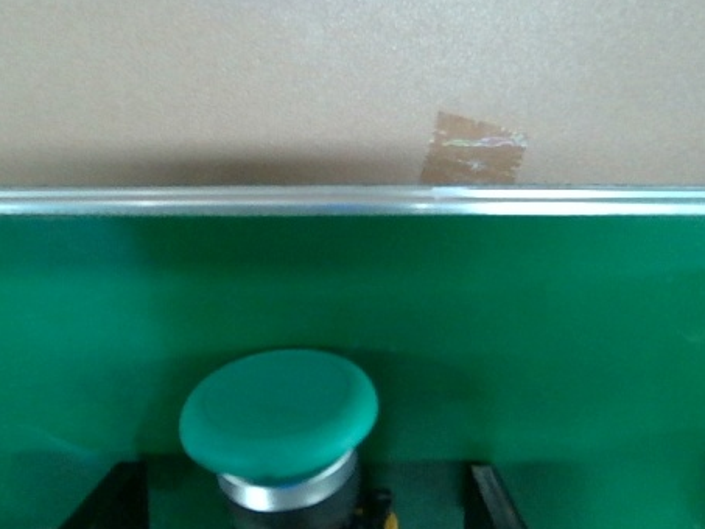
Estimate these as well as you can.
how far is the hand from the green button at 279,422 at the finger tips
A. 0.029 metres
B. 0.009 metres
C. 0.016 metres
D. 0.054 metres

D

